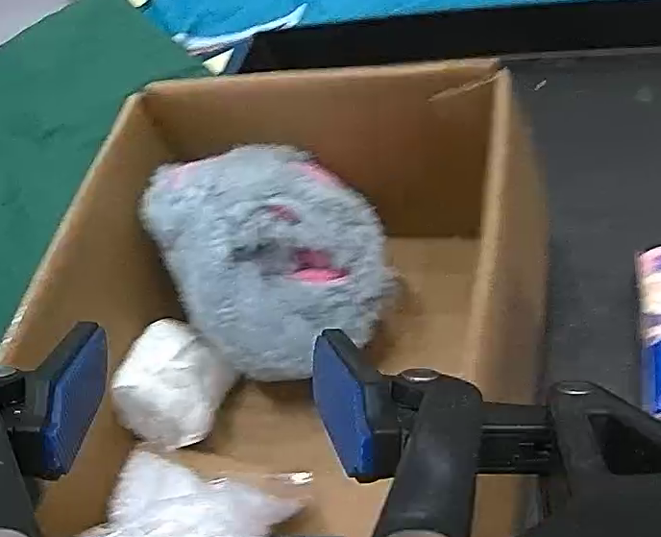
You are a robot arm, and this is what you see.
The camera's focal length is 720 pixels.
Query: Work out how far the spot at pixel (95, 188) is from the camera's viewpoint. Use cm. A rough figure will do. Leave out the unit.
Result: 25
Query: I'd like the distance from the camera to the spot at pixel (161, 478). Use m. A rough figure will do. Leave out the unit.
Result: 0.24
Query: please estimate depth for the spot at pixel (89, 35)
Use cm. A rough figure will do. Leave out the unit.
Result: 50
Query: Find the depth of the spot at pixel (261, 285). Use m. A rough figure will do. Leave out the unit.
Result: 0.24
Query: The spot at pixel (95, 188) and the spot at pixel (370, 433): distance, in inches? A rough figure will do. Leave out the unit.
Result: 7
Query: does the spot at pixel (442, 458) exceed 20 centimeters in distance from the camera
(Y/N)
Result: N.
